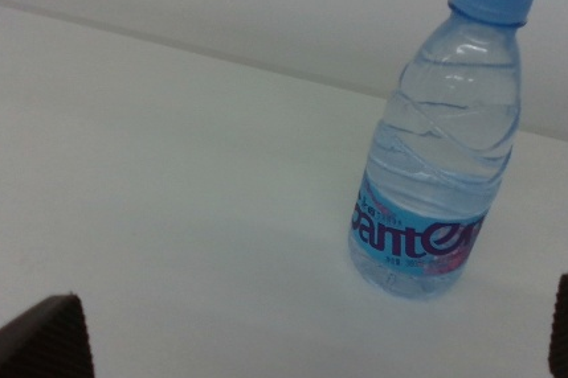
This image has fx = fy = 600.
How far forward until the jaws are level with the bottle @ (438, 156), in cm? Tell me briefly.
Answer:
Something like 14.5 centimetres.
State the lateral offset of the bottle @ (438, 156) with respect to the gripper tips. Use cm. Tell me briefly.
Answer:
5.4 centimetres to the right, roughly.
